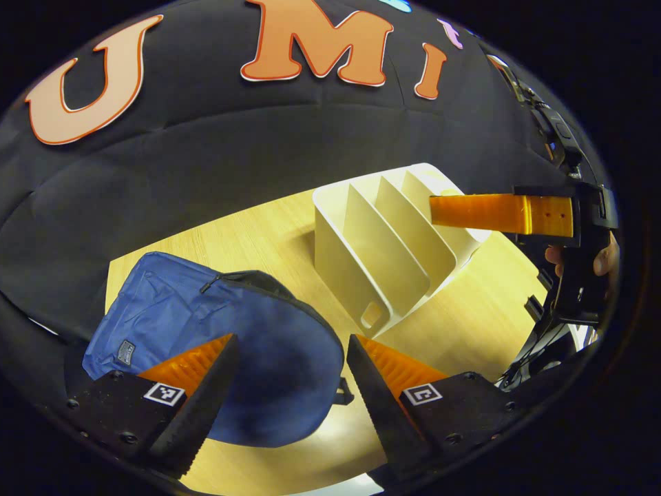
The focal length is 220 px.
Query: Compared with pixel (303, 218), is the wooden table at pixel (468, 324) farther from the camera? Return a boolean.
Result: False
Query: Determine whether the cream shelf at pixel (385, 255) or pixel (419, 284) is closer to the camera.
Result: pixel (419, 284)
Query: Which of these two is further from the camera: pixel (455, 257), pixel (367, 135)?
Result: pixel (367, 135)
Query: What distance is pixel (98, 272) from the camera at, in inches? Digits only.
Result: 13.9
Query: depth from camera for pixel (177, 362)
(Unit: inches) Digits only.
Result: 3.2
